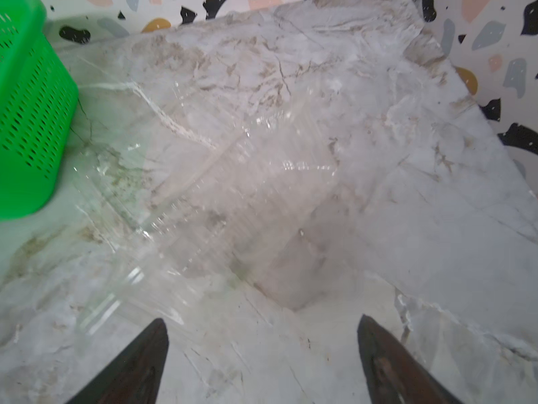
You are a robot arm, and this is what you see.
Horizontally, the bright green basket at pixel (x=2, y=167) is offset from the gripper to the left.
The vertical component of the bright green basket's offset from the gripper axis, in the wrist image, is twenty-three millimetres up.
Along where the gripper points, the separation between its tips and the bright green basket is one hundred twenty-eight millimetres.
